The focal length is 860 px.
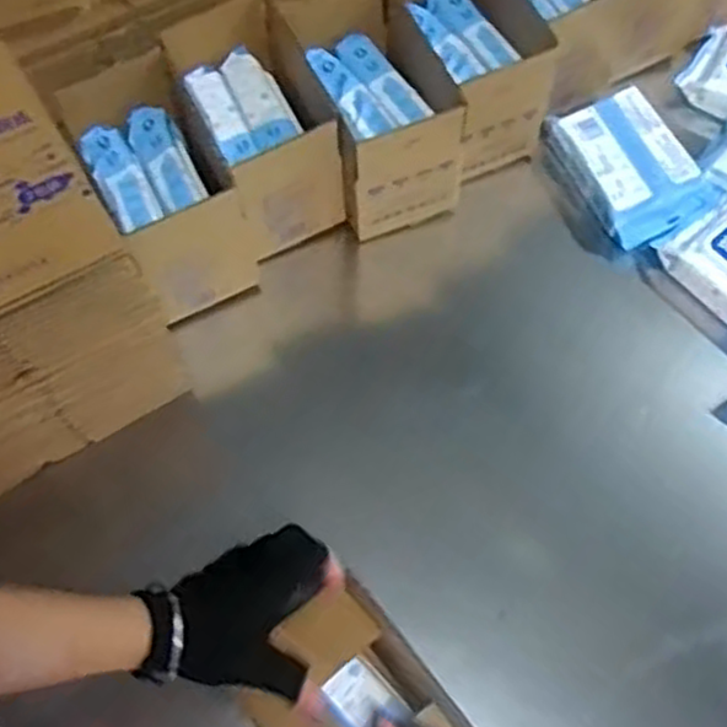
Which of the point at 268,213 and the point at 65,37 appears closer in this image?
the point at 268,213

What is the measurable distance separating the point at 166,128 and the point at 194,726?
539mm

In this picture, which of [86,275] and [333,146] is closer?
[86,275]

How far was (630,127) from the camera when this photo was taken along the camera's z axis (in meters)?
0.865

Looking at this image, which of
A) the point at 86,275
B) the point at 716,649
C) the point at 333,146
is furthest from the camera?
the point at 333,146

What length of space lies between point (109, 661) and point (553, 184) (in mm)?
647

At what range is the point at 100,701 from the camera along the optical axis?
73.4 centimetres

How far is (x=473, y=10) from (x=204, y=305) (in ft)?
1.266

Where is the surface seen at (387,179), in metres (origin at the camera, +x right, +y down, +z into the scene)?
(0.022, -0.167, 0.787)

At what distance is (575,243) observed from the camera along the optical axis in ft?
2.930

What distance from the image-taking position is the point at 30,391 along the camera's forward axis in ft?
2.107

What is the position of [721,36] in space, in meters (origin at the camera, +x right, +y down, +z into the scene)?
(0.396, -0.362, 0.952)

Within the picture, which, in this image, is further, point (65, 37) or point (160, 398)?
point (65, 37)

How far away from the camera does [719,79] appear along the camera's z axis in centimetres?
92.4

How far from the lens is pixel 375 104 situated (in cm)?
79.7

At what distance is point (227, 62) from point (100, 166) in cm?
15.5

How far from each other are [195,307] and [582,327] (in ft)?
1.233

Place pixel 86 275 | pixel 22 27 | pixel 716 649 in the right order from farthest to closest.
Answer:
pixel 22 27, pixel 716 649, pixel 86 275

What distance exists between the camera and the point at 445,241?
2.935 feet

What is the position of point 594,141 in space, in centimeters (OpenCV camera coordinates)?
(23.5, -22.4, 87.1)

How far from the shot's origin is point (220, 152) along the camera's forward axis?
2.537 feet

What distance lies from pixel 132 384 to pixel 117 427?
6.9 centimetres

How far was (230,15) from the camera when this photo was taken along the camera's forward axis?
2.609 ft
